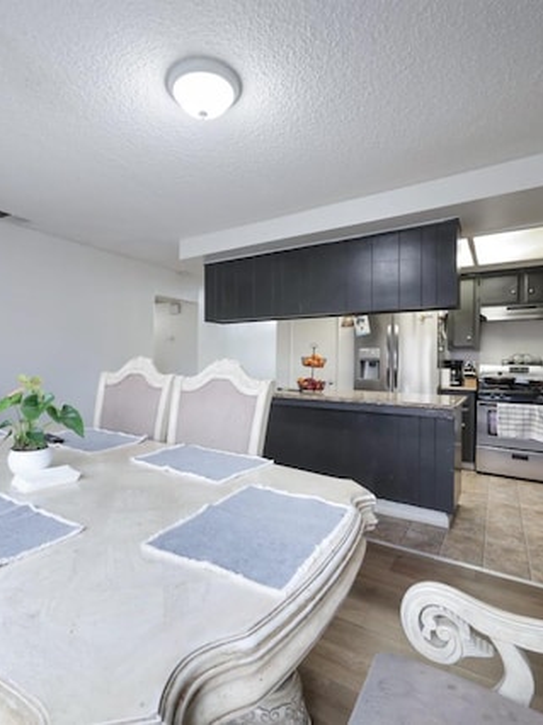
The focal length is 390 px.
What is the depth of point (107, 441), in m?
1.790
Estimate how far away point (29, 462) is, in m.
1.173
